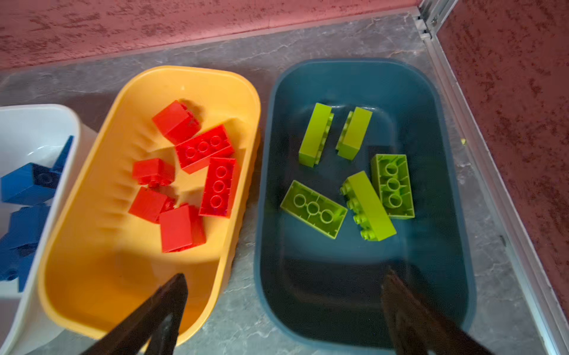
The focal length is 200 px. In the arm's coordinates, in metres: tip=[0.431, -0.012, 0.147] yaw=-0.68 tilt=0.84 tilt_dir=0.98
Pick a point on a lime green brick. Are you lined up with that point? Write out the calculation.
Lime green brick: pixel (372, 218)
Where the gripper would land if lowered straight down: (290, 268)
Error right in the picture ≈ 0.081 m
Error up in the picture ≈ 0.043 m
Picture right, in the arm's axes = (cos(yaw), sin(yaw)) = (cos(-0.68), sin(-0.68)) = (0.778, -0.629)
Picture up, in the arm's axes = (-sin(yaw), cos(yaw)) = (0.629, 0.778)
Move = error right × picture right + error up × picture up = 0.081 × (0.778, -0.629) + 0.043 × (0.629, 0.778) = (0.090, -0.017) m
New position = tip + move = (0.431, -0.012) + (0.090, -0.017) = (0.521, -0.029) m
Length of the move = √(0.090² + (-0.017)²) = 0.092 m
Lined up (within 0.02 m)? 0.092 ≥ 0.02, so no
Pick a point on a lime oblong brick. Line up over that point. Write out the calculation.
Lime oblong brick: pixel (390, 166)
Where the gripper would land if lowered straight down: (290, 268)
Error right in the picture ≈ 0.113 m
Error up in the picture ≈ 0.097 m
Picture right, in the arm's axes = (cos(yaw), sin(yaw)) = (cos(-0.68), sin(-0.68)) = (0.778, -0.629)
Picture up, in the arm's axes = (-sin(yaw), cos(yaw)) = (0.629, 0.778)
Move = error right × picture right + error up × picture up = 0.113 × (0.778, -0.629) + 0.097 × (0.629, 0.778) = (0.149, 0.004) m
New position = tip + move = (0.431, -0.012) + (0.149, 0.004) = (0.580, -0.008) m
Length of the move = √(0.149² + 0.004²) = 0.149 m
Lined up to begin with (within 0.02 m)? 0.149 ≥ 0.02, so no
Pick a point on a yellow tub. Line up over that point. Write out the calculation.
Yellow tub: pixel (103, 266)
Where the gripper would land if lowered straight down: (290, 268)
Error right in the picture ≈ -0.202 m
Error up in the picture ≈ 0.001 m
Picture right, in the arm's axes = (cos(yaw), sin(yaw)) = (cos(-0.68), sin(-0.68)) = (0.778, -0.629)
Picture up, in the arm's axes = (-sin(yaw), cos(yaw)) = (0.629, 0.778)
Move = error right × picture right + error up × picture up = -0.202 × (0.778, -0.629) + 0.001 × (0.629, 0.778) = (-0.157, 0.128) m
New position = tip + move = (0.431, -0.012) + (-0.157, 0.128) = (0.274, 0.116) m
Length of the move = √((-0.157)² + 0.128²) = 0.203 m
Lined up to begin with (within 0.02 m)? 0.203 ≥ 0.02, so no
